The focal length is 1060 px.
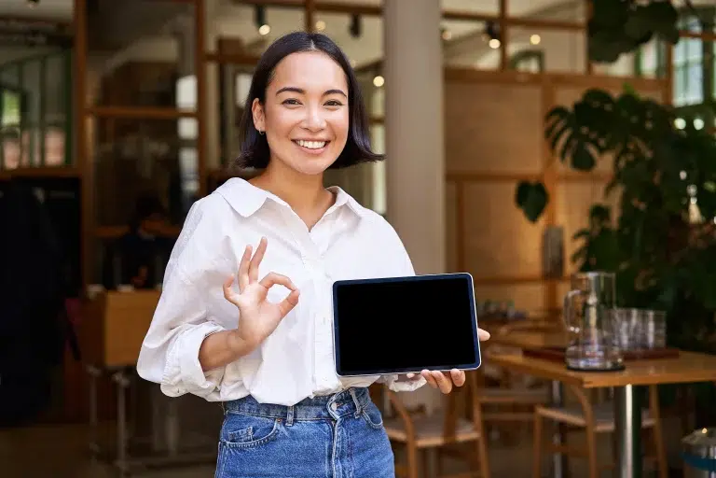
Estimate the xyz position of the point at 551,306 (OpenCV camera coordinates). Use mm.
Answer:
(1612, 563, 8805)

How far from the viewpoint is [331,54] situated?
175 cm

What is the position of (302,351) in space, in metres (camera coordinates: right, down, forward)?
(-0.09, 0.18, 1.68)

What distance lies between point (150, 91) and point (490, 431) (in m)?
3.66

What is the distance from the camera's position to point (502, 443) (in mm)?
6926

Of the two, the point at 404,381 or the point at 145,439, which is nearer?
the point at 404,381

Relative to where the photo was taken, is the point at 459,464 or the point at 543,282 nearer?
the point at 459,464

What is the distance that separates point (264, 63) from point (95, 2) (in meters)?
6.73

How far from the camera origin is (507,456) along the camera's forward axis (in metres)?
6.48

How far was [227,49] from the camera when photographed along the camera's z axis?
812 centimetres

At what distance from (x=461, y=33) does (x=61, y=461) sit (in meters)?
4.52

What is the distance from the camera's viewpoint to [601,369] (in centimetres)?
372

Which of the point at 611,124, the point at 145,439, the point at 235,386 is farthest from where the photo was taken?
the point at 145,439

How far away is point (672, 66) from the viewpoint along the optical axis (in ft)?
31.1

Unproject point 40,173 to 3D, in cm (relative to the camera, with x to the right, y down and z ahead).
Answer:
(-239, -49, 795)

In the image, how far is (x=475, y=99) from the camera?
335 inches

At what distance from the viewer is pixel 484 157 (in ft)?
28.2

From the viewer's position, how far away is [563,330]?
239 inches

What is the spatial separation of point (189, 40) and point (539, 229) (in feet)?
10.5

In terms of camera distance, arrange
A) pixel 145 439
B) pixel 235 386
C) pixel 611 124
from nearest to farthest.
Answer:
pixel 235 386, pixel 611 124, pixel 145 439

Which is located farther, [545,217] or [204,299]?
[545,217]

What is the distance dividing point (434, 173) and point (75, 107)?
308 centimetres

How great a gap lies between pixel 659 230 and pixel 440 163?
1.62 meters
